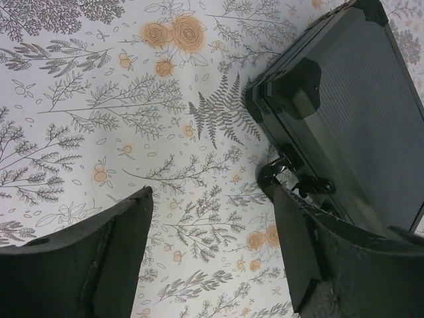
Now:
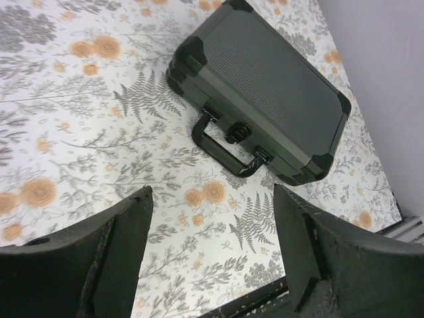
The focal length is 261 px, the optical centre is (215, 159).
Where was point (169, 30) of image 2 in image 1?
[266, 14]
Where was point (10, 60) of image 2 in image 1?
[64, 47]
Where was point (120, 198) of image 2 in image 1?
[181, 241]
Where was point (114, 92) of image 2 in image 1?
[189, 103]
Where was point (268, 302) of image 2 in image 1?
out of view
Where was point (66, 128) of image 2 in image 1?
[128, 152]
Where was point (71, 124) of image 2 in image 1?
[134, 147]
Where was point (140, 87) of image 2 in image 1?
[221, 98]
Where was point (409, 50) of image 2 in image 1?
out of view
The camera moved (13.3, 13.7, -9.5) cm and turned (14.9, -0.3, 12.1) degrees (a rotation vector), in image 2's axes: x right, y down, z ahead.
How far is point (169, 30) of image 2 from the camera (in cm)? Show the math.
Match in image 1: (266, 14)
Lens distortion: small
With the camera's turn undone = (266, 14) rotated by (-14.9, 0.3, -12.1) degrees = (240, 86)
Parallax in x = 240 - 169 = 71 px
Pixels from centre = 240 - 215 = 25 px
Depth = (focal length * move right - pixels from centre * move ahead) / parallax = (261 * 13.3 - 25 * (-9.5)) / 71 = (3471.3 - (-237.5)) / 71 = 3708.8 / 71 = 52.2 cm
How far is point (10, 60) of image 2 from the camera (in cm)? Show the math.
Match in image 1: (64, 47)
Lens distortion: small
With the camera's turn undone = (64, 47) rotated by (-14.9, 0.3, -12.1) degrees = (62, 152)
Parallax in y = 152 - 60 = 92 px
Pixels from centre = 152 - 159 = -7 px
Depth = (focal length * move down - pixels from centre * move ahead) / parallax = (261 * 13.7 - (-7) * (-9.5)) / 92 = (3575.7 - 66.5) / 92 = 3509.2 / 92 = 38.1 cm
